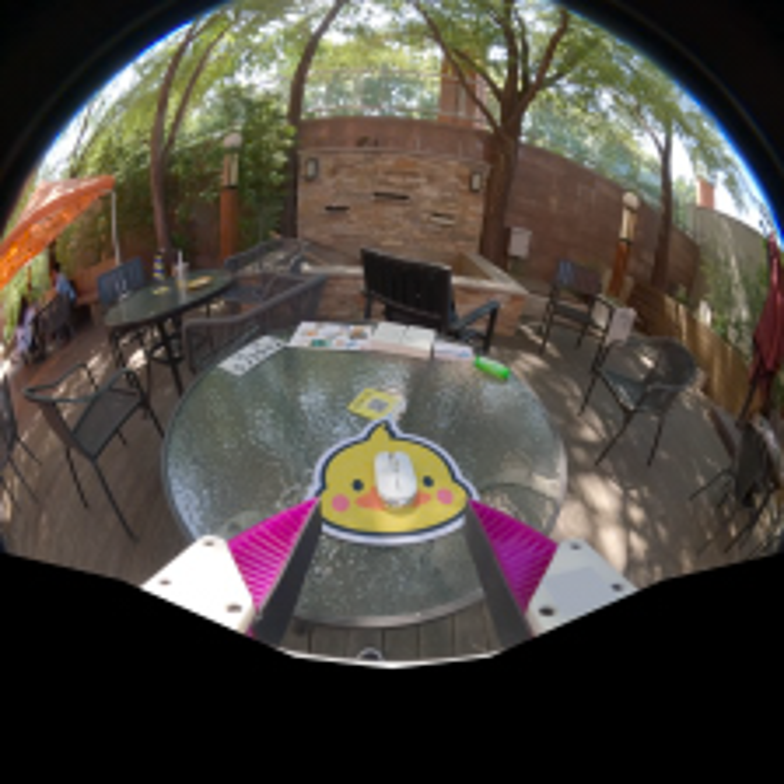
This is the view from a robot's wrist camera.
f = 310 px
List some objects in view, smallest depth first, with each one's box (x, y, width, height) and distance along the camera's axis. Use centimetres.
yellow duck mouse pad: [308, 420, 168, 126], 40.4 cm
white computer mouse: [374, 452, 42, 56], 40.8 cm
round patio table: [161, 346, 406, 280], 45.5 cm
white printed paper: [220, 336, 64, 38], 67.7 cm
green marker: [476, 357, 35, 25], 71.9 cm
open book: [368, 322, 66, 35], 77.2 cm
black metal chair: [186, 273, 140, 101], 99.5 cm
round patio table: [105, 270, 129, 126], 104.5 cm
black metal chair: [360, 248, 140, 106], 126.1 cm
black metal chair: [220, 238, 84, 74], 234.0 cm
black metal chair: [539, 259, 70, 95], 242.8 cm

